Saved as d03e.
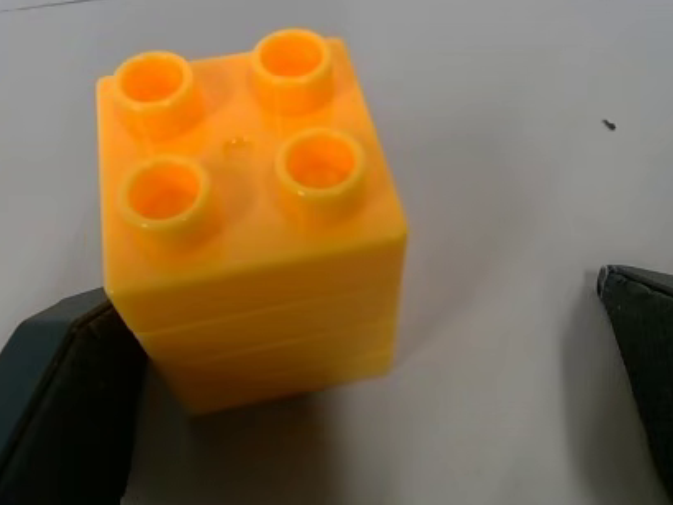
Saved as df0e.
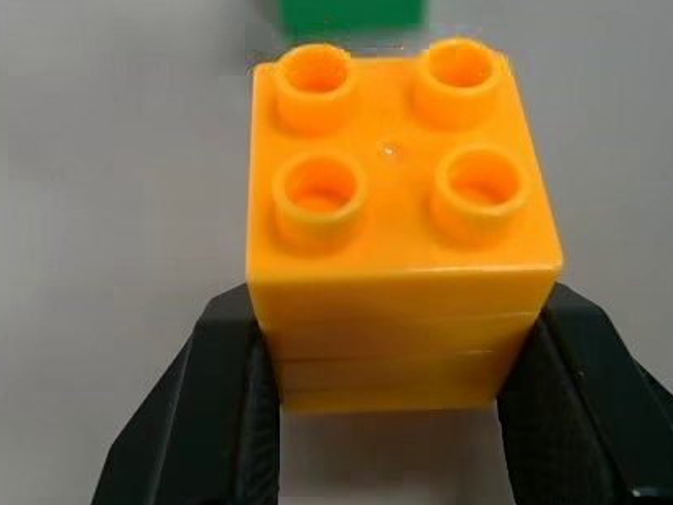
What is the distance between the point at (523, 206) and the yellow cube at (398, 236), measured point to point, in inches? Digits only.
0.5
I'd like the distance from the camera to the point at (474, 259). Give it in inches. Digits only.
2.7
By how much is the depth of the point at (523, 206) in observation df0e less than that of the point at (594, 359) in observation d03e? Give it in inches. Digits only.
1.2
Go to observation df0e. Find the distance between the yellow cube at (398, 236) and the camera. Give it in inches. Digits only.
2.8
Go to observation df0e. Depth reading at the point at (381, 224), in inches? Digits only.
2.8
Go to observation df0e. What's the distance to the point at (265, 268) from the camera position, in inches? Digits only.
2.7
